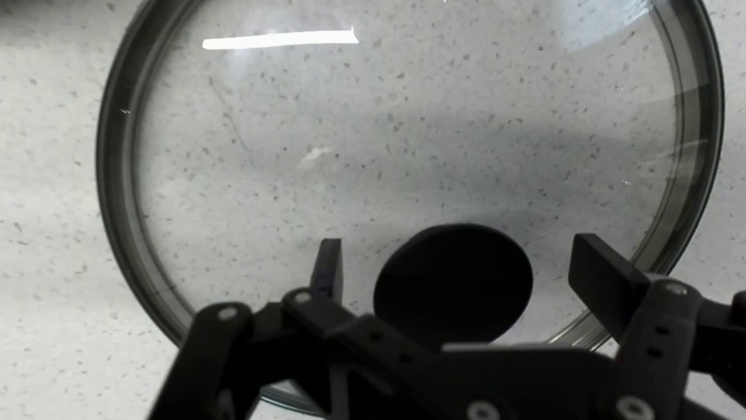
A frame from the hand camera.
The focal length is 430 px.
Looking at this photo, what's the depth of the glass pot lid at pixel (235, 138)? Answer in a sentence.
It's 0.184 m away.
